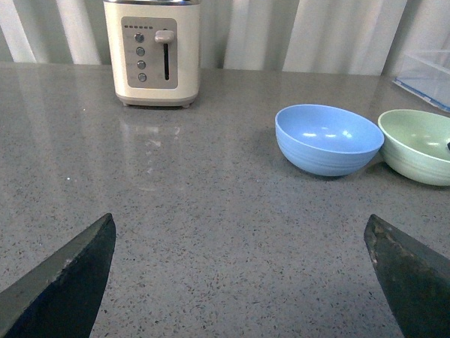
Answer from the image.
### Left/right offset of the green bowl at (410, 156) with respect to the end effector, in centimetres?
I'd say 23.1 centimetres to the right.

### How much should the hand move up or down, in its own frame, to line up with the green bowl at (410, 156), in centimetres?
The gripper should go 10.2 centimetres down.

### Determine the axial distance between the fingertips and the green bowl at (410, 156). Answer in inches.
That'd be 9.1 inches.

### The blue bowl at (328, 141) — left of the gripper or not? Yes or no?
no

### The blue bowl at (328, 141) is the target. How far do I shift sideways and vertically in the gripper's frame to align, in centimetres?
Move the gripper 16.4 centimetres to the right and 12.2 centimetres down.

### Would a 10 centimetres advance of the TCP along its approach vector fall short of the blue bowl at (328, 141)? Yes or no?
yes

